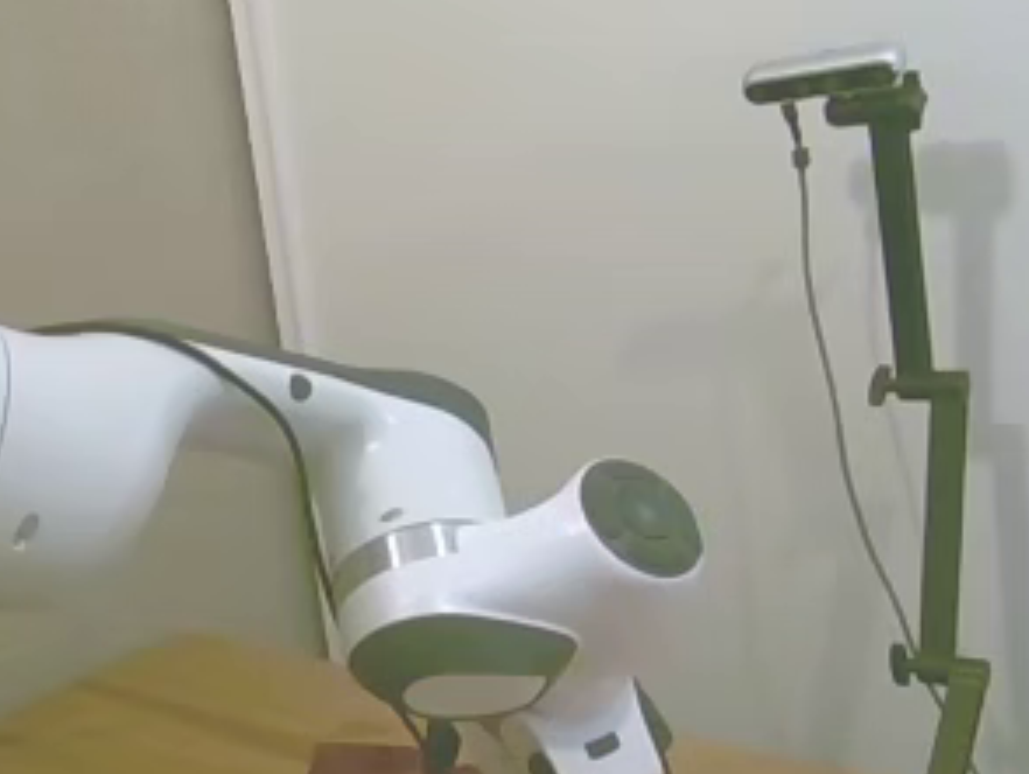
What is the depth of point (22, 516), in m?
0.480
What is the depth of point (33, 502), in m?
0.481
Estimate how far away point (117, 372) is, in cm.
53.5
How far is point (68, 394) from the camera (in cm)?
49.9
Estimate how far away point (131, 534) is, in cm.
51.5
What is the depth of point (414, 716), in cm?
66.6
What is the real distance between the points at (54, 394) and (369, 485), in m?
0.216
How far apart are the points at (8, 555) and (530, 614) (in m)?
0.259
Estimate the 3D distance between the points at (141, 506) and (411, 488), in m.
0.185
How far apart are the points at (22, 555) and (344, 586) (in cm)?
20.9
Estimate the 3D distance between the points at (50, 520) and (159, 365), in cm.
10.5
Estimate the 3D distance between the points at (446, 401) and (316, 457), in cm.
7.4
